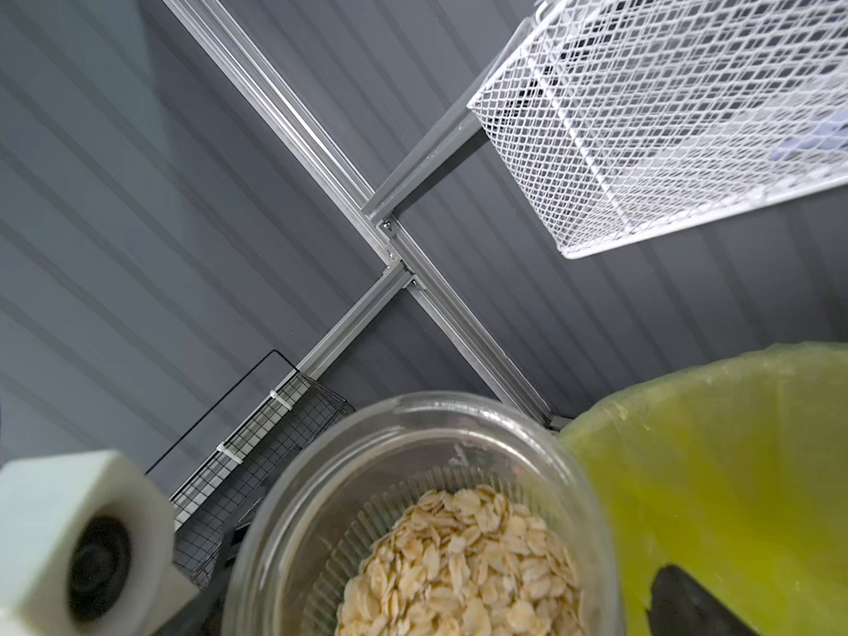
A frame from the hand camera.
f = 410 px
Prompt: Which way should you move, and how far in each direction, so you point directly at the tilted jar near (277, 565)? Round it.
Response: 4 cm left; 1 cm up.

